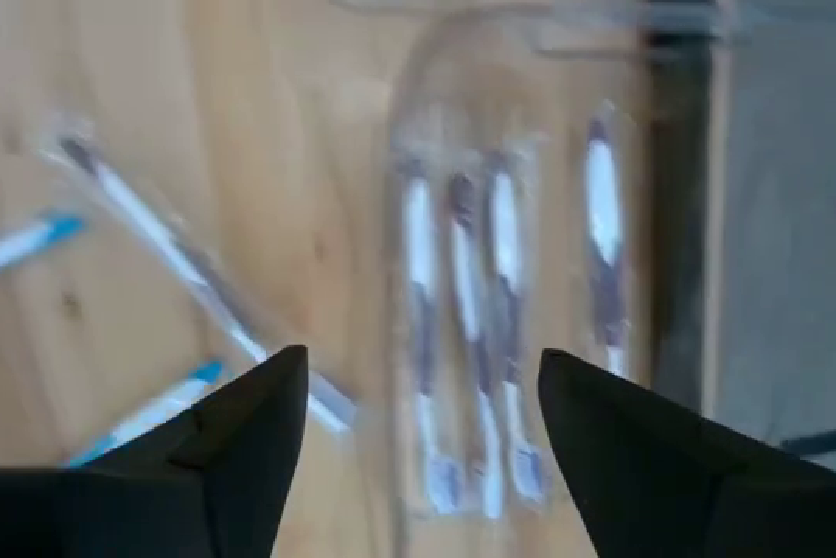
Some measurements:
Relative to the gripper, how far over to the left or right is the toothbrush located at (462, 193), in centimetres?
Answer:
Right by 3.2 cm
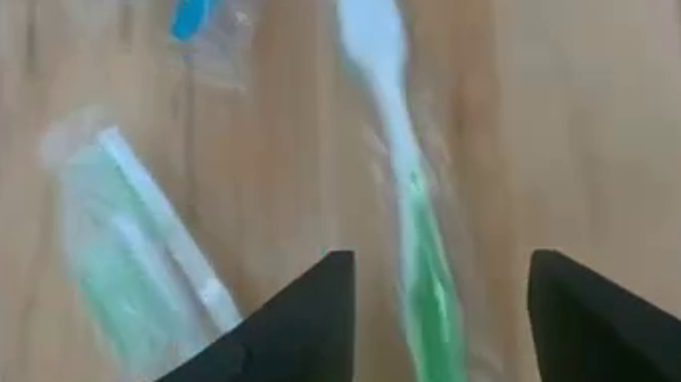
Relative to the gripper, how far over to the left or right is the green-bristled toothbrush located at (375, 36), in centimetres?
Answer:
Left by 1.5 cm
